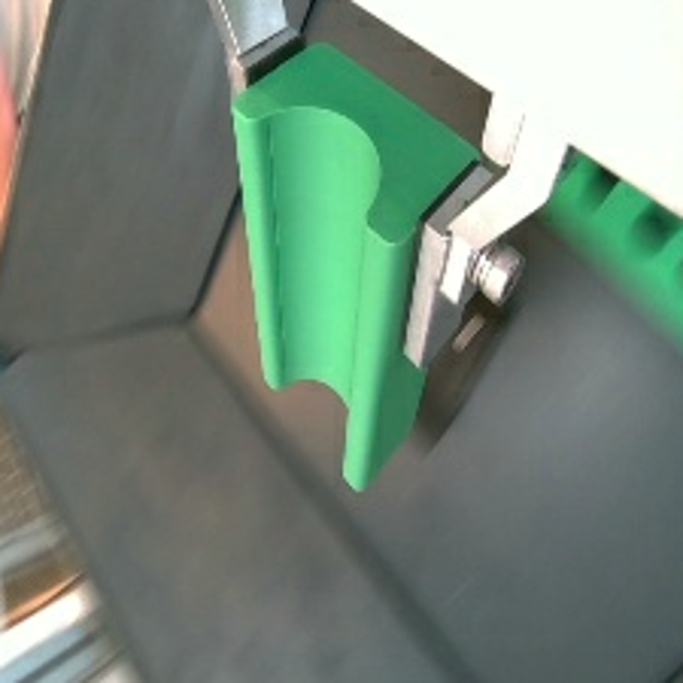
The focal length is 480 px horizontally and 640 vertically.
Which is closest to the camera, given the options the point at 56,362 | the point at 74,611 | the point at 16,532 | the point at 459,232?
the point at 459,232

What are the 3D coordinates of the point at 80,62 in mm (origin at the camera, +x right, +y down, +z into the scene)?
(-253, -203, 446)

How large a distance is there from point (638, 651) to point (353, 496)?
0.808ft

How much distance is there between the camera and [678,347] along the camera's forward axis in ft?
1.10

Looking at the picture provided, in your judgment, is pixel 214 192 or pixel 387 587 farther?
pixel 214 192

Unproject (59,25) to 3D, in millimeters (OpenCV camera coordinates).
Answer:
(-265, -223, 432)

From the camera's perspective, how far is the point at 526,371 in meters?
0.39

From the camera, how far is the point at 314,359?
0.609 feet

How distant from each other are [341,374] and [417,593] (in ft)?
1.04

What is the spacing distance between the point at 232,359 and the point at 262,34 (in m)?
0.42

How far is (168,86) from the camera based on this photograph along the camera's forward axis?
0.46 metres

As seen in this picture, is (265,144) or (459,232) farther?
(265,144)

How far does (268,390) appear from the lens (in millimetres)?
516

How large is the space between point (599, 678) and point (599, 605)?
0.144 feet

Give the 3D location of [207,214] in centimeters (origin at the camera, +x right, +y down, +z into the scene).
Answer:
(-14.7, -10.5, 51.5)

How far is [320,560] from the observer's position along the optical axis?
0.46 meters

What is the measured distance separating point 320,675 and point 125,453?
0.861ft

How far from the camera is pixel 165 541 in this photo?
46.2 centimetres

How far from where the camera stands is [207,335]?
1.823ft

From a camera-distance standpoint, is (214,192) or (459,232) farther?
(214,192)

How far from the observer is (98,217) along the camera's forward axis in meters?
0.50

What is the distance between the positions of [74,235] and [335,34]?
320 mm

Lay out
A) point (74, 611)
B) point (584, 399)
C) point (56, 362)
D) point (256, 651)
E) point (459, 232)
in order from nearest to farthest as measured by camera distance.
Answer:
point (459, 232)
point (584, 399)
point (256, 651)
point (74, 611)
point (56, 362)
